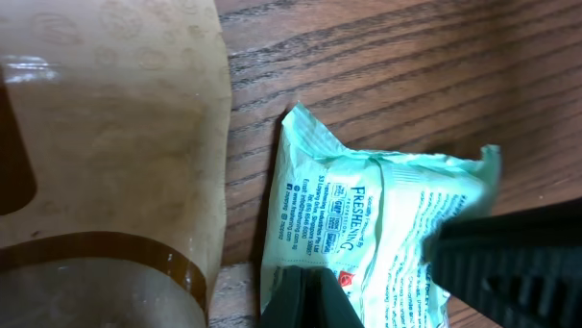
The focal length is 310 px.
Fingertips: closer than 100 millimetres to the tan Pantree pouch? Answer: yes
What side-to-side motion aligns the claw with the teal packet, in mm? Number only. Use signs: + is left. Answer: -17
in gripper frame, up/down to the teal packet, in mm? Number only. Count down as positive. Answer: -22
